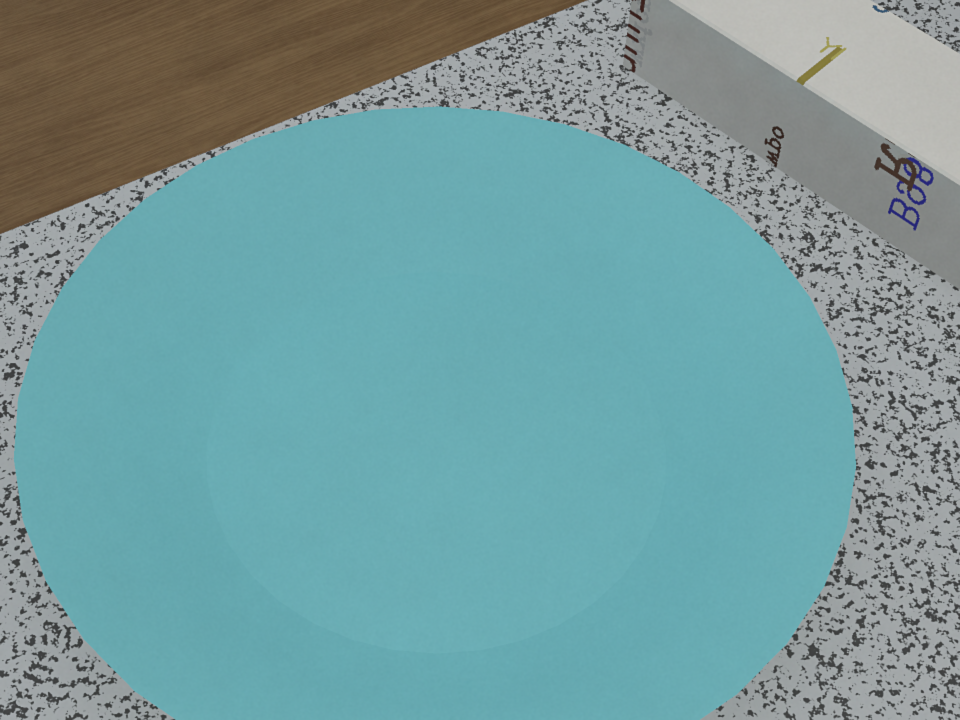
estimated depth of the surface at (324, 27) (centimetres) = 158
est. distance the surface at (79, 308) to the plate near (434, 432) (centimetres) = 9
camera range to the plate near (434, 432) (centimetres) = 45
